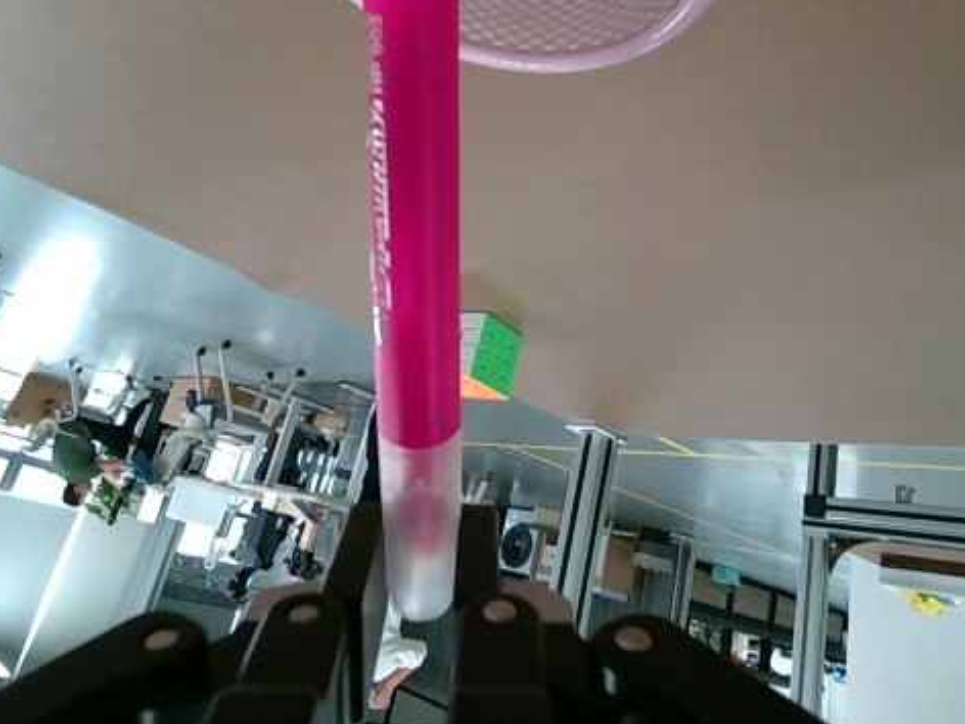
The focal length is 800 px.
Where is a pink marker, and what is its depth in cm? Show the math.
Location: (407, 178)
Endpoints: (370, 235), (458, 234)
Size in the image = sqrt((458 - 370)^2 + (235 - 234)^2) = 88 px
Actual size: about 1.3 cm
Distance from the camera = focal length * actual size / size in the image = 800 * 1.3 / 88 = 11.8 cm
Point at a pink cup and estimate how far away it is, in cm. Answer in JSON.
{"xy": [628, 17], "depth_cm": 17.3}
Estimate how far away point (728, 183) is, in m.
0.39
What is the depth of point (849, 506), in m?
1.32
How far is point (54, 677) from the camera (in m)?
0.10
